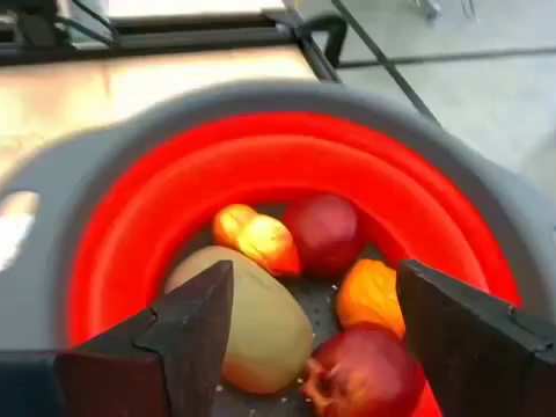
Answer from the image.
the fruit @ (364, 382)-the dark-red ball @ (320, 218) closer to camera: the fruit
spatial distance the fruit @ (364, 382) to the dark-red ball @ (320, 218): 8.0 centimetres
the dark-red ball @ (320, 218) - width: 3.6 centimetres
